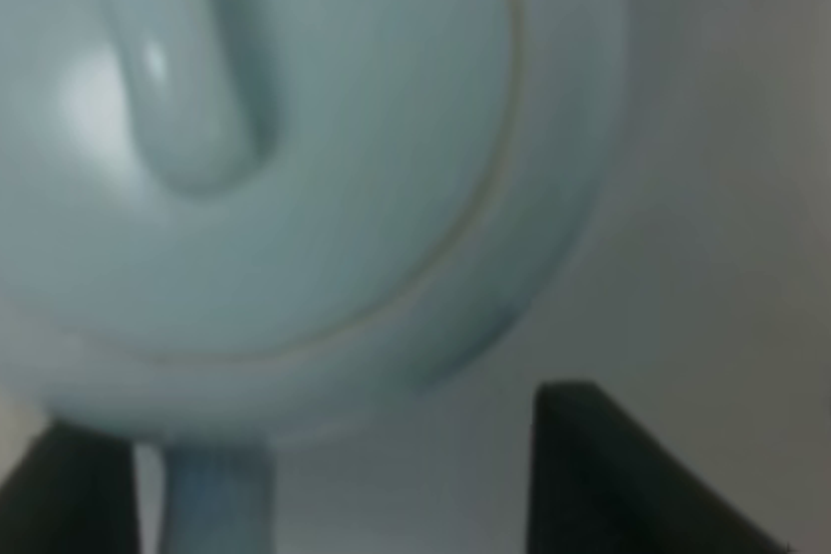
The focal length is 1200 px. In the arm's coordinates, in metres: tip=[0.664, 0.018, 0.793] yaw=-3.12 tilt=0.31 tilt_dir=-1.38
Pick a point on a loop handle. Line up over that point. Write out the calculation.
Loop handle: at (214, 537)
Going straight down, the gripper lands at: (324, 351)
Gap right in the image ≈ -0.009 m
Gap up in the image ≈ -0.002 m
Image right, in the arm's axes = (cos(yaw), sin(yaw)) = (cos(-3.12), sin(-3.12)) = (-1.000, -0.022)
Image up, in the arm's axes = (-sin(yaw), cos(yaw)) = (0.022, -1.000)
Move = gap right × image right + gap up × image up = -0.009 × (-1.000, -0.022) + (-0.002) × (0.022, -1.000) = (0.009, 0.002) m
New position = tip + move = (0.664, 0.018) + (0.009, 0.002) = (0.673, 0.020) m
Length of the move = √(0.009² + 0.002²) = 0.009 m
Lined up before the move (within 0.02 m)? 0.009 < 0.02, so yes
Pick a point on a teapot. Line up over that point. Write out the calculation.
Teapot: at (218, 40)
Going straight down, the gripper lands at: (324, 351)
Gap right in the image ≈ -0.007 m
Gap up in the image ≈ 0.041 m
Image right, in the arm's axes = (cos(yaw), sin(yaw)) = (cos(-3.12), sin(-3.12)) = (-1.000, -0.022)
Image up, in the arm's axes = (-sin(yaw), cos(yaw)) = (0.022, -1.000)
Move = gap right × image right + gap up × image up = -0.007 × (-1.000, -0.022) + 0.041 × (0.022, -1.000) = (0.008, -0.041) m
New position = tip + move = (0.664, 0.018) + (0.008, -0.041) = (0.672, -0.023) m
Length of the move = √(0.008² + (-0.041)²) = 0.042 m
Lined up before the move (within 0.02 m)? 0.042 ≥ 0.02, so no
